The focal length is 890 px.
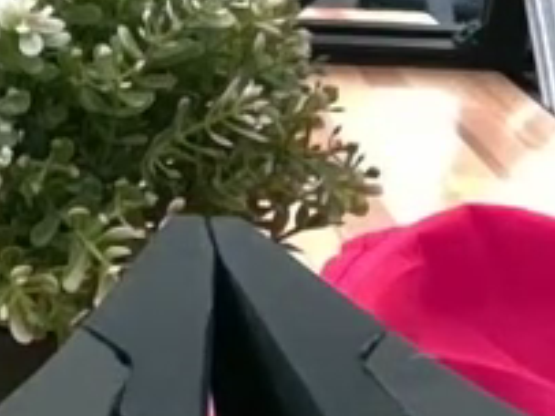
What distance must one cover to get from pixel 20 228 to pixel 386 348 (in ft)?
0.52

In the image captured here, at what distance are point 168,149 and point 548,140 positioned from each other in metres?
0.51

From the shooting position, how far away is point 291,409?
7.4 cm

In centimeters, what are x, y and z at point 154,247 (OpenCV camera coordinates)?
(-1.3, 0.4, 9.5)

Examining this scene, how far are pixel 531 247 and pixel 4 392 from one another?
26.9 centimetres

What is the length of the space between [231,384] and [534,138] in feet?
2.04

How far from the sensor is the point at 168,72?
8.74 inches

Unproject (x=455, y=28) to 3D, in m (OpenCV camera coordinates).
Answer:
(0.159, -0.165, 0.828)

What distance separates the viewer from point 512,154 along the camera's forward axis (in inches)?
25.41

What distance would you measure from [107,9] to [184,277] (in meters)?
0.15

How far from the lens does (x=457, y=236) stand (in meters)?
0.43

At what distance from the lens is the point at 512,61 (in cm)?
79.8

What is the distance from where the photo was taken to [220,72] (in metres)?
0.23

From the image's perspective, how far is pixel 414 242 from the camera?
0.42 metres

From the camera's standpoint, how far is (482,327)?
0.42m

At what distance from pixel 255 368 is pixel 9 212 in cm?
14.8

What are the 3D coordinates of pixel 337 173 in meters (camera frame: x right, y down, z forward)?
(0.016, -0.010, 0.252)

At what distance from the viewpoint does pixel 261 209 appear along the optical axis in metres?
0.24
